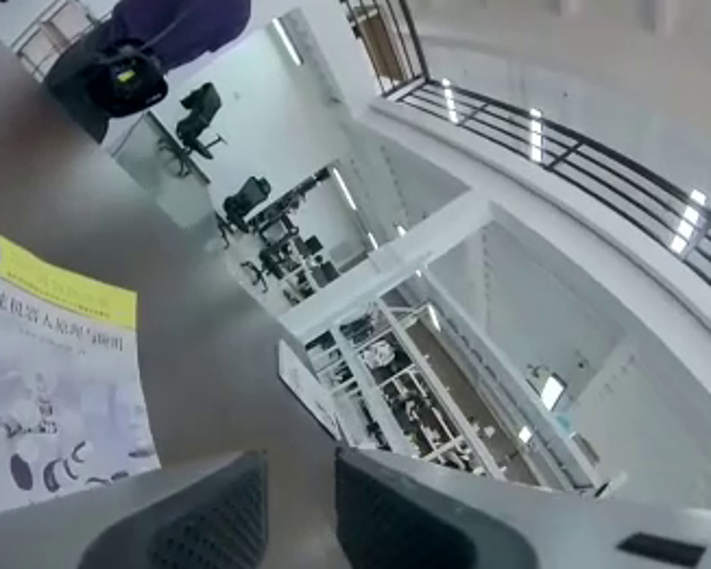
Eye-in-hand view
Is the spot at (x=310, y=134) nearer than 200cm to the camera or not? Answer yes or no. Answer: no
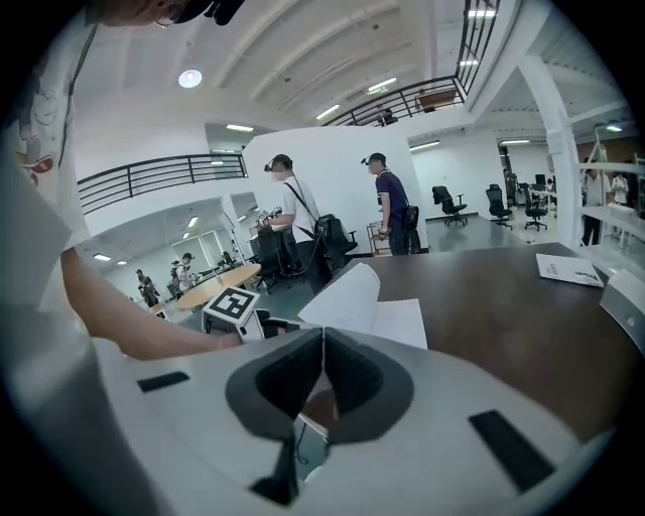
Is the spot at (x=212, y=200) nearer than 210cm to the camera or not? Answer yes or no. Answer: no
